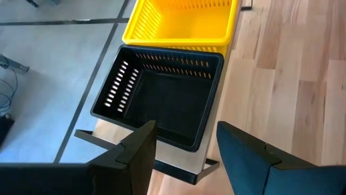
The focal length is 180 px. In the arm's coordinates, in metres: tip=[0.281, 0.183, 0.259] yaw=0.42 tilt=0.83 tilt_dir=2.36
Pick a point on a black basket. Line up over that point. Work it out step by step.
Black basket: at (161, 97)
Going straight down, the gripper lands at: (232, 160)
Error right in the image ~ -0.074 m
Error up in the image ~ 0.079 m
Image right, in the arm's axes = (cos(yaw), sin(yaw)) = (cos(0.42), sin(0.42)) = (0.913, 0.408)
Image up, in the arm's axes = (-sin(yaw), cos(yaw)) = (-0.408, 0.913)
Move = error right * image right + error up * image up = -0.074 * (0.913, 0.408) + 0.079 * (-0.408, 0.913) = (-0.100, 0.042) m
Target = tip + move = (0.281, 0.183) + (-0.100, 0.042) = (0.181, 0.225) m
Length of the move = sqrt((-0.100)**2 + 0.042**2) = 0.108 m
Lined up already (within 0.02 m)? 0.108 >= 0.02, so no
